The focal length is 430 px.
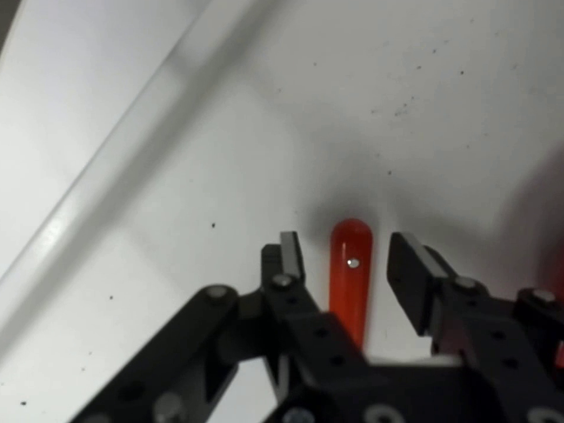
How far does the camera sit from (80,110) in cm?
17.4

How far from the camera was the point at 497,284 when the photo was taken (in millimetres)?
199

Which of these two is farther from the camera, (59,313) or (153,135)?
(59,313)

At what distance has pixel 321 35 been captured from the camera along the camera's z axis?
6.53 inches

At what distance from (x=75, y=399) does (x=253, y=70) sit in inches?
6.90

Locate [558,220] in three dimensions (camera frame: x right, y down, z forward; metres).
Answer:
(0.119, 0.004, 0.192)

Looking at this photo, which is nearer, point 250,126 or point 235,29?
point 235,29

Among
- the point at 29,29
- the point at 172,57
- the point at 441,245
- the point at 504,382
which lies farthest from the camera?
the point at 441,245

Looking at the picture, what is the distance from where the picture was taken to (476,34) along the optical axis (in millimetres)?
169

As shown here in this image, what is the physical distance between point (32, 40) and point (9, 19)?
2.986 feet

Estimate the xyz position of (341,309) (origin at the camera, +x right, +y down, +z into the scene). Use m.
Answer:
(0.026, 0.043, 0.192)

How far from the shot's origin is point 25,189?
0.18 metres

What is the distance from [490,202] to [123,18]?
0.552 ft

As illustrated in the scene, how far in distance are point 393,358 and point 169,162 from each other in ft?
0.45

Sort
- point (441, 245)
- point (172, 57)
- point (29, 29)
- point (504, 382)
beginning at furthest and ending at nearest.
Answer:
point (441, 245) > point (29, 29) > point (172, 57) > point (504, 382)

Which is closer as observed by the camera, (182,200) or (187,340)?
(187,340)

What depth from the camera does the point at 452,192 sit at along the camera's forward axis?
0.610ft

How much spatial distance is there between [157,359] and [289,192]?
0.10 metres

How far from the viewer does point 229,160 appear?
0.581 ft

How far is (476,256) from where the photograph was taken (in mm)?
195

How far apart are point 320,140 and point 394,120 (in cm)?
3.0

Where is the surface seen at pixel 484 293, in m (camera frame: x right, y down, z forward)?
(0.059, 0.024, 0.128)

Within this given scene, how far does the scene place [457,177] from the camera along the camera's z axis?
18.4 cm
